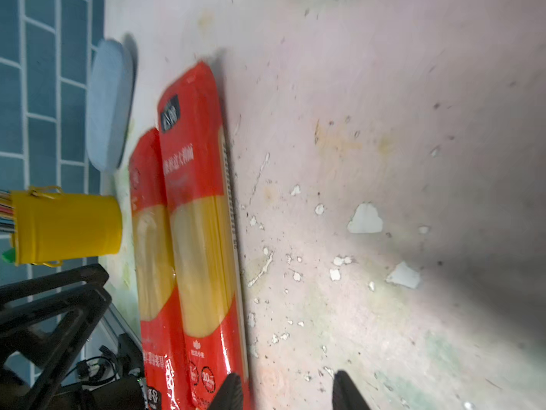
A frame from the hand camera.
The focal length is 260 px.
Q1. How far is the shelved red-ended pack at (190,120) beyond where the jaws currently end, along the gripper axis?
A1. 16.4 cm

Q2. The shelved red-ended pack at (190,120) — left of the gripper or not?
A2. Yes

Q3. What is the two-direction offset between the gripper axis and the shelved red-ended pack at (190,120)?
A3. Left: 7.1 cm, up: 7.1 cm

